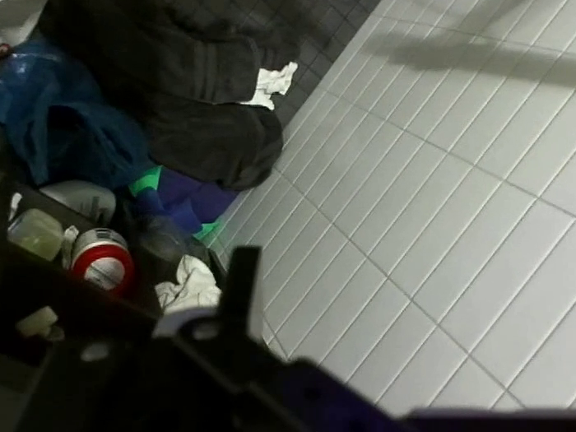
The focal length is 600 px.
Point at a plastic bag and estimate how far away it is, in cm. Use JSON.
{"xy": [76, 140], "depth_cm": 119.6}
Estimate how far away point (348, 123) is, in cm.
140.8
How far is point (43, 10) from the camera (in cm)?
128.8
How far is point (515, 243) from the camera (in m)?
0.865
